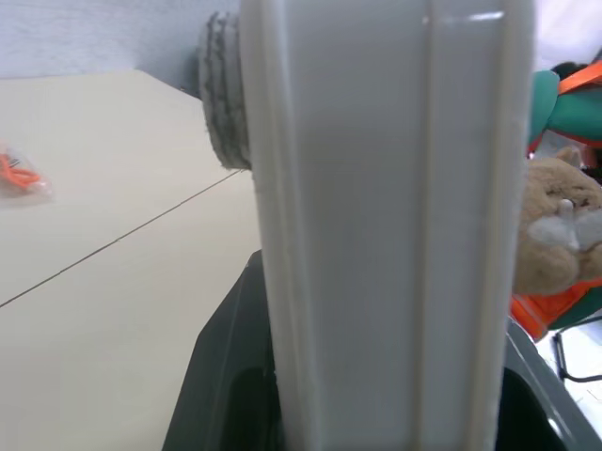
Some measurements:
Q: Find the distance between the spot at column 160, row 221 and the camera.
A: The camera is 39.6 cm from the spot at column 160, row 221.
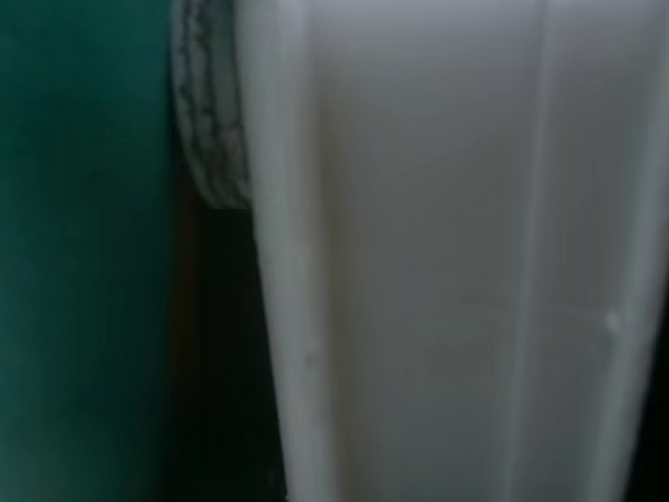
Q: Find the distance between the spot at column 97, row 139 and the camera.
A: The camera is 5.5 cm from the spot at column 97, row 139.
